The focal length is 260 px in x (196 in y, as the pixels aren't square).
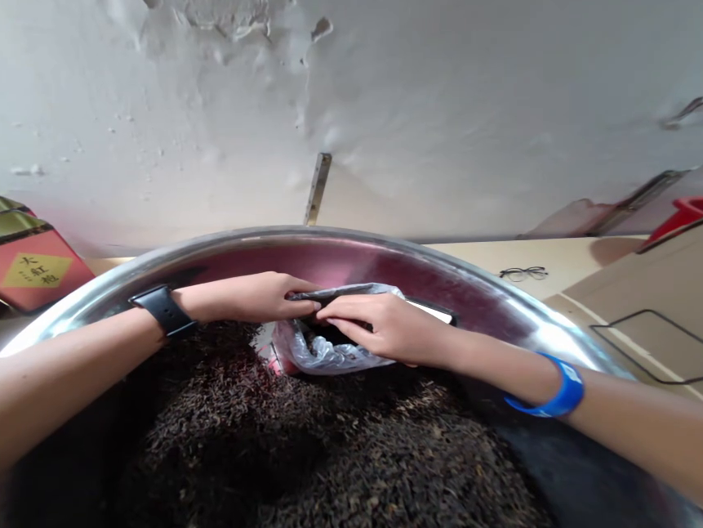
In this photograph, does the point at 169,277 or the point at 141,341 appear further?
the point at 169,277

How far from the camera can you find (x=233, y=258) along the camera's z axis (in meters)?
0.373

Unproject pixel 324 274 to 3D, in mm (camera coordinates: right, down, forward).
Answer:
(-52, 26, 483)

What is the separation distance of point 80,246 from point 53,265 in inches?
8.36

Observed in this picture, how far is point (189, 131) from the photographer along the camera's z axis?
408 millimetres

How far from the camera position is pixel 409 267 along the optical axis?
472mm

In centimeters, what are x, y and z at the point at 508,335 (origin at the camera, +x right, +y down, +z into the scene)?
(20.8, 13.1, 39.7)

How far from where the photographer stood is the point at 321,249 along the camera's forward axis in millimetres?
444

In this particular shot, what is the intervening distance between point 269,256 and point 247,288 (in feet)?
0.626

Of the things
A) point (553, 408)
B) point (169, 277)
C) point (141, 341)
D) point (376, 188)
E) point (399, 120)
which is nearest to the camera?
point (141, 341)

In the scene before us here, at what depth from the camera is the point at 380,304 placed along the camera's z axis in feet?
0.757

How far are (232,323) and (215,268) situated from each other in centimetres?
13.6

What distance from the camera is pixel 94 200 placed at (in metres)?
0.426

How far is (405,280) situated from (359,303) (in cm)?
25.8

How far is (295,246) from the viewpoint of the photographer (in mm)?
421

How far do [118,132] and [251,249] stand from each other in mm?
349

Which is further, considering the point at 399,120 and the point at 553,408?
the point at 399,120

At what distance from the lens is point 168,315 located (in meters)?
0.168

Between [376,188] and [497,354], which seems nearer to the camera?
[497,354]

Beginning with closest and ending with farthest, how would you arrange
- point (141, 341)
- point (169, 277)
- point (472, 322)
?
1. point (141, 341)
2. point (169, 277)
3. point (472, 322)

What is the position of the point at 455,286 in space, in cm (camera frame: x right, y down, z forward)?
(15.6, 4.8, 43.9)

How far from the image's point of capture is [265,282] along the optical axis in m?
0.241

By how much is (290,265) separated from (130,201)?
388 mm
